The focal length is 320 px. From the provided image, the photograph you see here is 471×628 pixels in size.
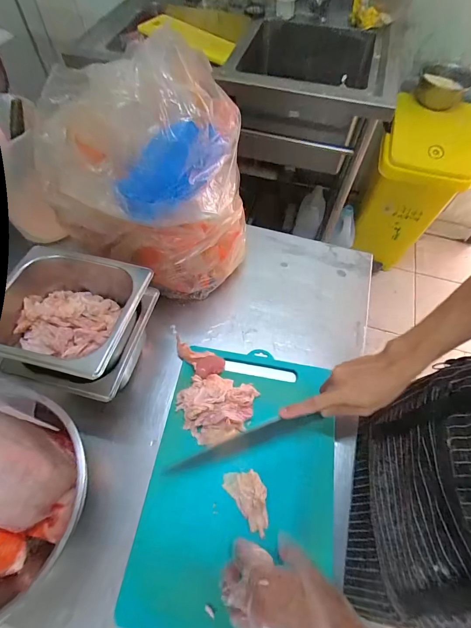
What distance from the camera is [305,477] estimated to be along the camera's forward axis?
0.447 meters

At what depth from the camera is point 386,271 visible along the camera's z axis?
1.621 meters

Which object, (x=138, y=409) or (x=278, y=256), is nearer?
(x=138, y=409)

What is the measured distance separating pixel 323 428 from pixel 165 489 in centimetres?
23.9

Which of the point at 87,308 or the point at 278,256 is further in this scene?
the point at 278,256

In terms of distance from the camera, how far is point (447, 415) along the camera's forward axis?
0.402m

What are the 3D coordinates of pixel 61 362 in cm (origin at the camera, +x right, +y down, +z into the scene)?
(-18.9, 5.3, 34.8)

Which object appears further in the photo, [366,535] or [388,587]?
[366,535]

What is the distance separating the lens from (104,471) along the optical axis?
45.7 cm

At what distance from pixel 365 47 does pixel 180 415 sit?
1477 mm

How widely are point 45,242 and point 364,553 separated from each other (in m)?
0.796

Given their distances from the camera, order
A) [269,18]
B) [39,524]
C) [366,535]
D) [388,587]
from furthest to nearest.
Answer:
1. [269,18]
2. [366,535]
3. [388,587]
4. [39,524]

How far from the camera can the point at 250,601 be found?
31.6cm

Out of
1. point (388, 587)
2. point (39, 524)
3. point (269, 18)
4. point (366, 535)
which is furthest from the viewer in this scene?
point (269, 18)

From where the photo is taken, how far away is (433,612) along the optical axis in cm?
39.6

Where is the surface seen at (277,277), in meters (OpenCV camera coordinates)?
(0.081, -0.072, 0.620)

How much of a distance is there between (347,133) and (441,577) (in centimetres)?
106.3

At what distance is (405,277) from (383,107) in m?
0.990

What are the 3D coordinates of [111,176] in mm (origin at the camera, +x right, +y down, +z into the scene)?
(-137, -151, 350)

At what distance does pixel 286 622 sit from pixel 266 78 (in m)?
1.107

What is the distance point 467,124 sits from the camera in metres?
1.298

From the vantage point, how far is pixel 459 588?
0.354m

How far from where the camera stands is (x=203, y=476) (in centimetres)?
44.2
